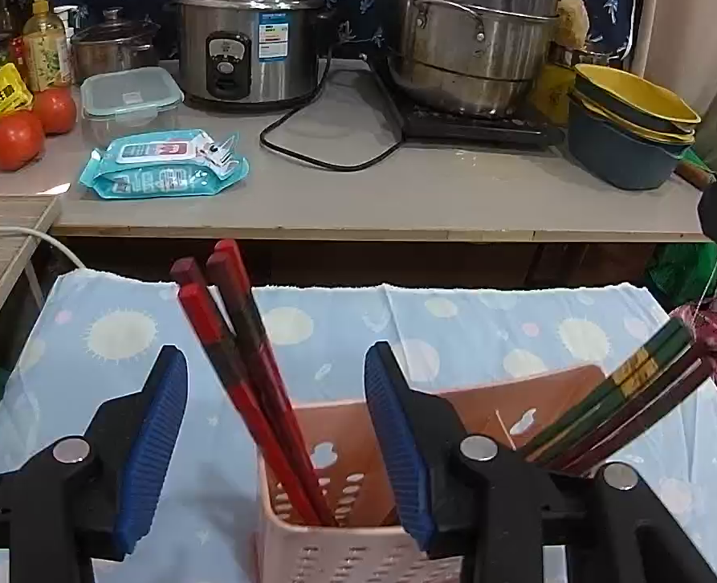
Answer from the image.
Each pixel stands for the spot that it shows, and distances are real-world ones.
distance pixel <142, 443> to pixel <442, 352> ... 38.0 cm
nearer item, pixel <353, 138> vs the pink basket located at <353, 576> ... the pink basket located at <353, 576>
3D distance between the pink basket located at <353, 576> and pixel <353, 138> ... 62.1 cm
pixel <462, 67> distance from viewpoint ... 65.8 cm
